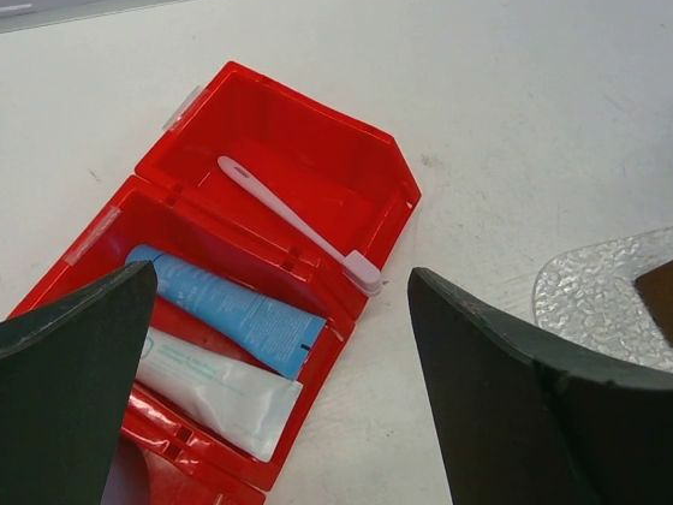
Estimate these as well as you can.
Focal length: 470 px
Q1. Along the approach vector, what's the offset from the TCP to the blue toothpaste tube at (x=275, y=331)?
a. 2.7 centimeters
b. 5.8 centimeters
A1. b

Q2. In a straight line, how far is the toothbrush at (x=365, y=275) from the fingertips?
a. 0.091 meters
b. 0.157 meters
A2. b

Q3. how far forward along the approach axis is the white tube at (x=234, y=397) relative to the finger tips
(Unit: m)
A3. 0.016 meters

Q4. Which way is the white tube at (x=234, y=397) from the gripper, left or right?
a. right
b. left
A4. b

